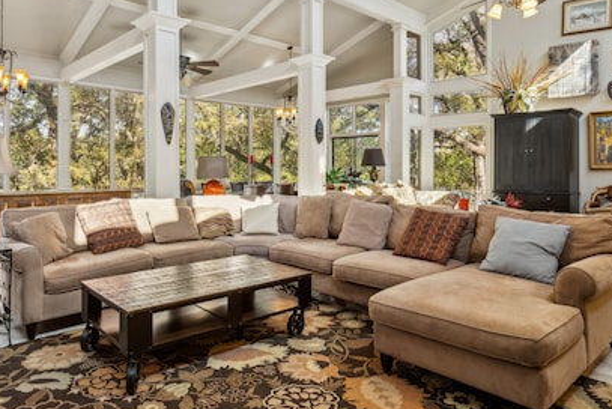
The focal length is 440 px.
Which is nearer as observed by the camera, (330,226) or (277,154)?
(330,226)

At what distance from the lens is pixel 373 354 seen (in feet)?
9.88

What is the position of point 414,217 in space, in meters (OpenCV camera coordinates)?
(0.91, 0.09, 3.84)

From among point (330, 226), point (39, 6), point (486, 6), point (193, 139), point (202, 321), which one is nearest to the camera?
point (202, 321)

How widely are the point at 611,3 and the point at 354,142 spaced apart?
5.38m

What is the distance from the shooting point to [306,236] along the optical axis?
15.4 feet

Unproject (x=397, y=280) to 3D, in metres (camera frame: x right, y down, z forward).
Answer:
(0.65, 0.53, 3.32)

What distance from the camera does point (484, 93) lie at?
8006mm

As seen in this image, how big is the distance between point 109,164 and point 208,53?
8.94 ft

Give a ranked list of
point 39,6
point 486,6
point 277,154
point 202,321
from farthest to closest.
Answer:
1. point 277,154
2. point 486,6
3. point 39,6
4. point 202,321

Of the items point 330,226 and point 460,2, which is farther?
point 460,2

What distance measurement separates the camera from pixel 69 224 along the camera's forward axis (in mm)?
3771

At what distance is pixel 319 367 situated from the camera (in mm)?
2805

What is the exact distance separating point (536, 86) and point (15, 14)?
25.3 feet

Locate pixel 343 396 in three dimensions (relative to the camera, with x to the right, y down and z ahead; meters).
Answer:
(0.19, 1.00, 2.48)

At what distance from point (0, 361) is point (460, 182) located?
766 centimetres

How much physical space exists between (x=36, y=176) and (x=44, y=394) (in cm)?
530

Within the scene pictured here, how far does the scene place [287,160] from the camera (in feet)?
35.8

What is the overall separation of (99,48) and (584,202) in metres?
7.67

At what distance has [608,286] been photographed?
8.52ft

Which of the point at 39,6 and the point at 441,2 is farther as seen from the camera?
the point at 441,2

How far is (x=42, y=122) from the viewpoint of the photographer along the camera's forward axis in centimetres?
679

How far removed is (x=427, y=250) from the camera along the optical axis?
3593 millimetres
